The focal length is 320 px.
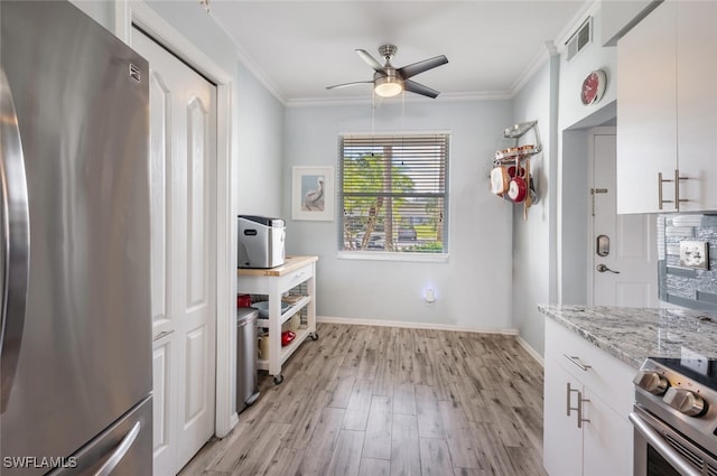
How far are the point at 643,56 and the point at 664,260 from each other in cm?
98

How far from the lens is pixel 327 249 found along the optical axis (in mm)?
4082

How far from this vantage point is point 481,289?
381cm

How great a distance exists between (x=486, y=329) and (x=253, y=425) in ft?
9.20

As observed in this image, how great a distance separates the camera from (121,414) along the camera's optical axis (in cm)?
87

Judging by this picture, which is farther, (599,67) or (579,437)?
(599,67)

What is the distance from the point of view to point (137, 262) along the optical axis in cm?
91

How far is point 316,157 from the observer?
13.4 ft

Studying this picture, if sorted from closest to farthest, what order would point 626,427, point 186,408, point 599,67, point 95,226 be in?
point 95,226, point 626,427, point 186,408, point 599,67

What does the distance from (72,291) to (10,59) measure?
457 mm

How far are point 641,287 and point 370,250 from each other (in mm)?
2610

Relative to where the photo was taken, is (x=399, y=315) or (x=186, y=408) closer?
(x=186, y=408)

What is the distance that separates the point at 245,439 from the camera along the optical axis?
1.91 m

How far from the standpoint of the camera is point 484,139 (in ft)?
12.4

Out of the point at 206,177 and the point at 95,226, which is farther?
the point at 206,177

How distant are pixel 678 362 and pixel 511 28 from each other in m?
2.58

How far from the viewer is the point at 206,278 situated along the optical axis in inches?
73.1

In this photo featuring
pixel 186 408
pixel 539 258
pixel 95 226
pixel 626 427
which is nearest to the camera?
pixel 95 226

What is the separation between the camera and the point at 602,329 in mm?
1236

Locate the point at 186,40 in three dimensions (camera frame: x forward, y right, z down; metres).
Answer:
(1.57, -0.84, -0.96)

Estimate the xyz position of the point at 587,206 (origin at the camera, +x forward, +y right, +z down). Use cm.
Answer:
(265, 189, -26)

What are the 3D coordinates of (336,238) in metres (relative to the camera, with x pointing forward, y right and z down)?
(4.08, -0.28, 0.00)

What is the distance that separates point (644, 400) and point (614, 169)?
235 centimetres
